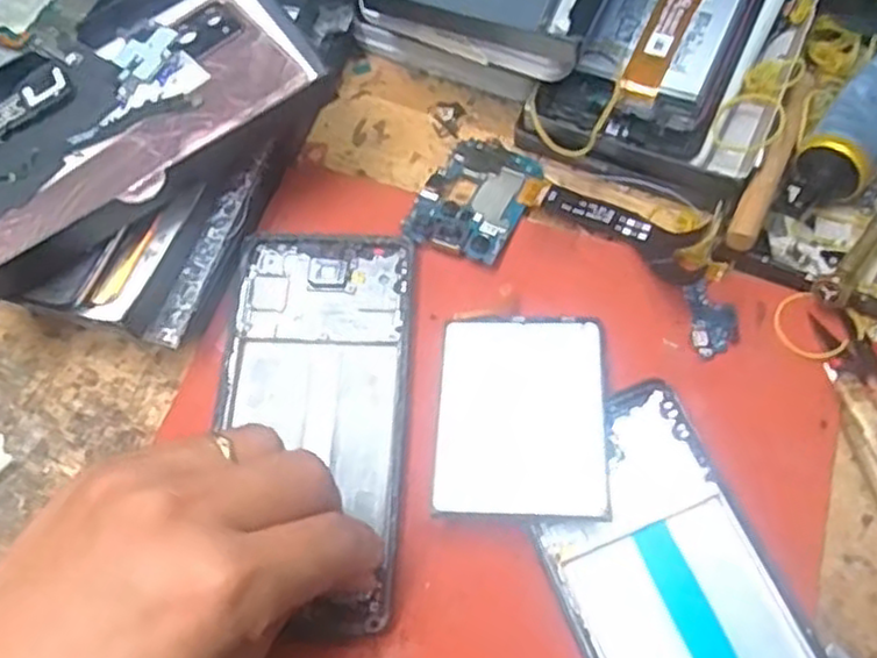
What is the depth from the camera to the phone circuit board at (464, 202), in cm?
36.0
